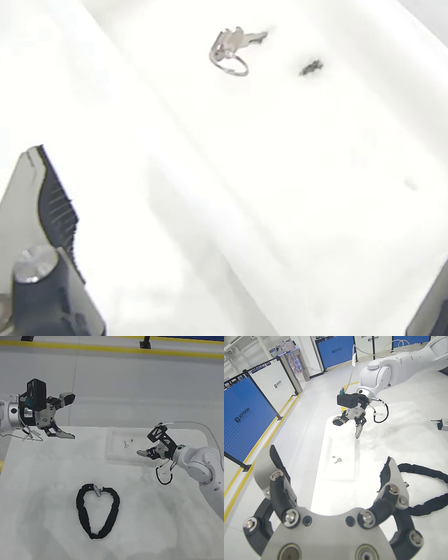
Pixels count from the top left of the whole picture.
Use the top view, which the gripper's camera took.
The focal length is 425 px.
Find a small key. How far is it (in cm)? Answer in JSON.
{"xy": [232, 45], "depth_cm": 26.9}
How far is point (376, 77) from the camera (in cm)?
26.2
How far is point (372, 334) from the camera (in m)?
0.24
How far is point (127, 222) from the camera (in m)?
0.25
